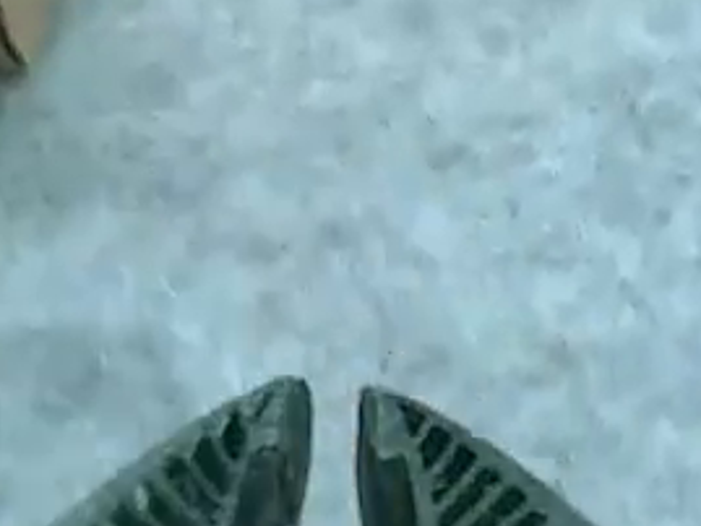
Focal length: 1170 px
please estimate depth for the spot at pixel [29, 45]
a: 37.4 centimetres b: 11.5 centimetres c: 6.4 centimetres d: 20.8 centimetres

d

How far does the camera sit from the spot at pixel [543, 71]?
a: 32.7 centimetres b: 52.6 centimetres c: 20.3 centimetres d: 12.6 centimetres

c

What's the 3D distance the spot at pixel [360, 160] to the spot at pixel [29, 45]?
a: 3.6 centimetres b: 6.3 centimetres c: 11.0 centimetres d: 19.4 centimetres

b

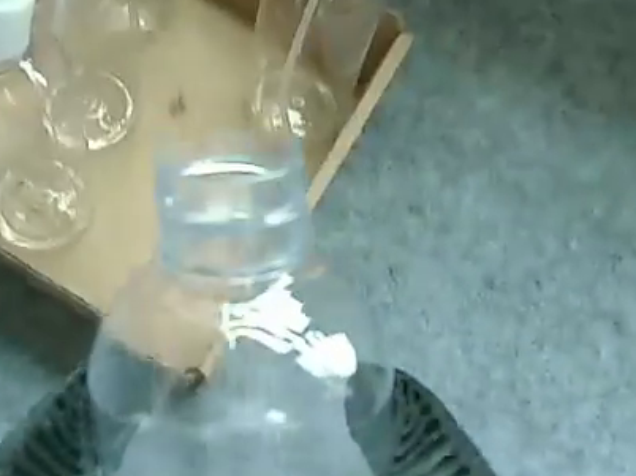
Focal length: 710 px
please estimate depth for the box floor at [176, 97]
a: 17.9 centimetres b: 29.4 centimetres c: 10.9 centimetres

b

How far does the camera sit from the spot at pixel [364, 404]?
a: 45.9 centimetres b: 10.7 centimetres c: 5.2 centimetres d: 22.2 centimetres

b

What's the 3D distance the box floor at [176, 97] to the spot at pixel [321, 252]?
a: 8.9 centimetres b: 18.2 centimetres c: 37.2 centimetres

a

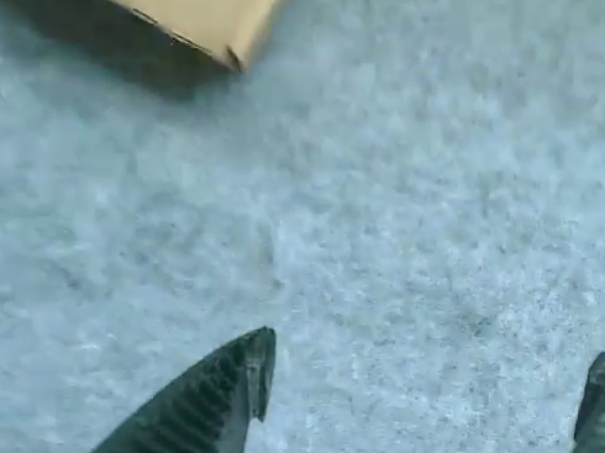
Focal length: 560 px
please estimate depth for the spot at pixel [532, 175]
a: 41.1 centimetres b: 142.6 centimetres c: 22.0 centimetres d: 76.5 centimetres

c

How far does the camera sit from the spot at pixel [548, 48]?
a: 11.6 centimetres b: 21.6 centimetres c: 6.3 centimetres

b

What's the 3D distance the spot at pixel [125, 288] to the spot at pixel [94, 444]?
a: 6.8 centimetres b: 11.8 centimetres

a

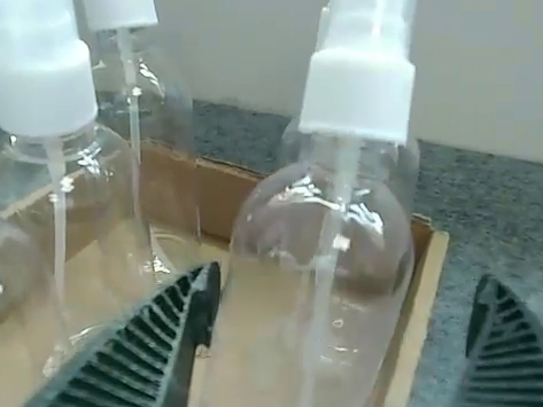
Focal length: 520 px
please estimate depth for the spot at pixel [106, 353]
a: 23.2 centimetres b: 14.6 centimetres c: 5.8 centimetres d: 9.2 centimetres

d

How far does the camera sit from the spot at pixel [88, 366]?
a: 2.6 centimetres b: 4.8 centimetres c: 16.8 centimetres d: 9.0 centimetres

d

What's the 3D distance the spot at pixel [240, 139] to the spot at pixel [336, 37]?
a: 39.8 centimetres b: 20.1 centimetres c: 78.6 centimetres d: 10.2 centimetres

b

